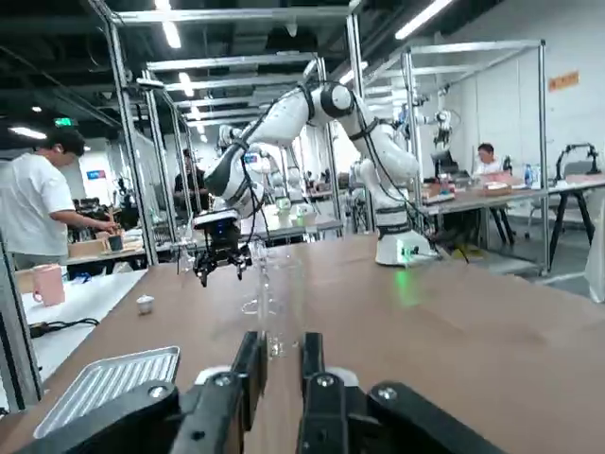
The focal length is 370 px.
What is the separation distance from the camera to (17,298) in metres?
0.647

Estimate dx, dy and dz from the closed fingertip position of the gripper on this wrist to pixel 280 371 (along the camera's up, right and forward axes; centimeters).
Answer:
(-0.9, -0.2, 0.1)

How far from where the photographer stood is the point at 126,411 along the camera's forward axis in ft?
0.309

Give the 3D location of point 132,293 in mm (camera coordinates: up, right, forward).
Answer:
(-230, -640, 1365)

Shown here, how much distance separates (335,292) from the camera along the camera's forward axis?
3.573 feet

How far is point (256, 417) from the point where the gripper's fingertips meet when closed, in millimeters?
321

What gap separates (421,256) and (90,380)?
3.413ft

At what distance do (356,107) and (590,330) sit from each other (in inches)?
31.05

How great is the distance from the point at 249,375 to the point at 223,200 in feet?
2.878

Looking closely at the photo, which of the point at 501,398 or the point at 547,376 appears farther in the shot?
the point at 547,376

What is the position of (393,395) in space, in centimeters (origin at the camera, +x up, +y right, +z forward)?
(-4.5, 2.4, 9.9)

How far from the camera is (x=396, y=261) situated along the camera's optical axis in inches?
50.79

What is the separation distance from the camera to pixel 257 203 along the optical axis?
972 mm

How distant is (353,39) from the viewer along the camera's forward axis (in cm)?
197.5

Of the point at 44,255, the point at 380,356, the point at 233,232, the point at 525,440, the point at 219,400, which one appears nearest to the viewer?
the point at 219,400

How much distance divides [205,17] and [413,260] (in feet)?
5.007

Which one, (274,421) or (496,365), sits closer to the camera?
(274,421)

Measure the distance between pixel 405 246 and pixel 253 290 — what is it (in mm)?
547

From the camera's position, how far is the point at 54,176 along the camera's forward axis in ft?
7.234

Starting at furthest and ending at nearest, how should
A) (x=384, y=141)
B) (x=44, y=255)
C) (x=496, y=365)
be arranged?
(x=44, y=255) > (x=384, y=141) > (x=496, y=365)

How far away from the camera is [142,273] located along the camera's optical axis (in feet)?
5.637

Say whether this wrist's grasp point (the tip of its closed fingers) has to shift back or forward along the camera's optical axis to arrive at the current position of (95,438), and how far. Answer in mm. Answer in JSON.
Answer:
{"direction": "back", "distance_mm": 71}

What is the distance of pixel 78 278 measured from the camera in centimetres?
176.9

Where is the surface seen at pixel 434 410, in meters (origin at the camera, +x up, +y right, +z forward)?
(-0.046, 0.034, 0.094)

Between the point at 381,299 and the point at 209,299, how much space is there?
0.547 meters

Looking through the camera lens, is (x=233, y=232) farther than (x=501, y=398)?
Yes

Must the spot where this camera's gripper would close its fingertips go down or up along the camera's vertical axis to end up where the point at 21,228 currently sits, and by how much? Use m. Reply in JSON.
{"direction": "up", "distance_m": 0.072}
